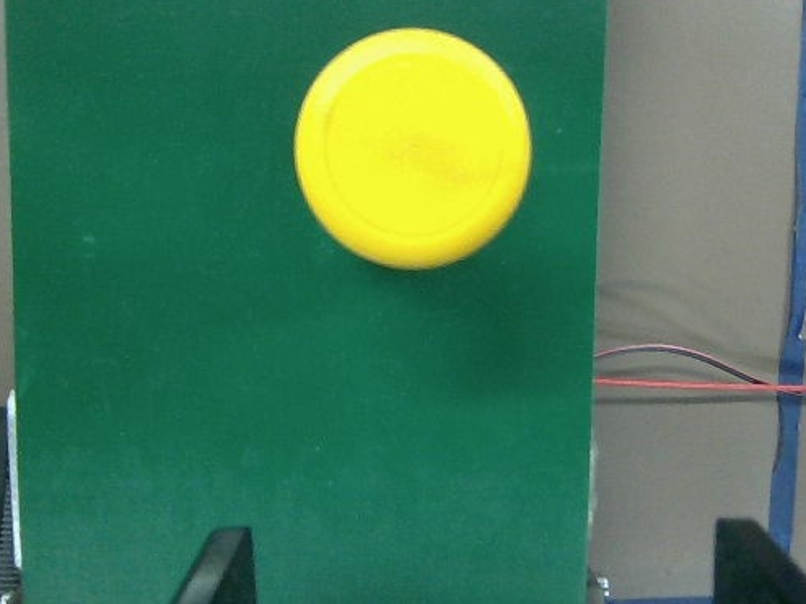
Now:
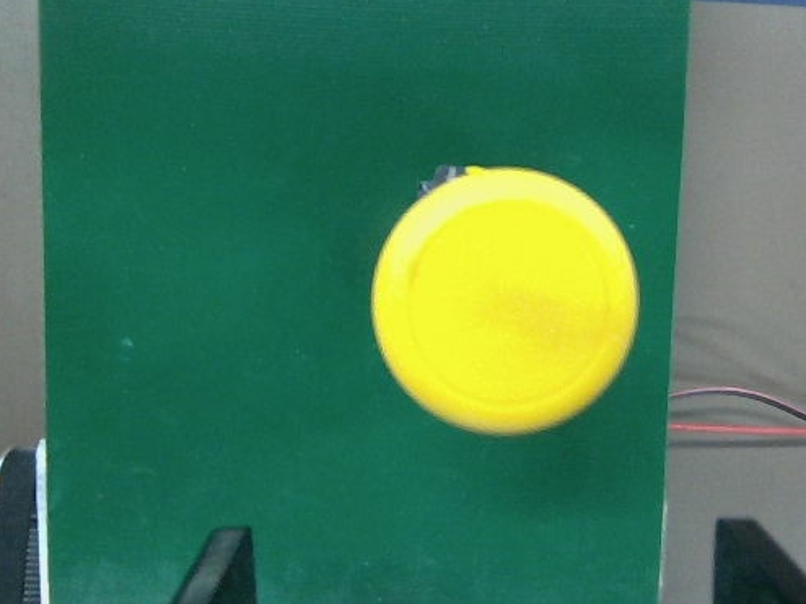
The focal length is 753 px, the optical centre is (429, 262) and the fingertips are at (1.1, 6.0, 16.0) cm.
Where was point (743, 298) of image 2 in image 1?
[675, 262]
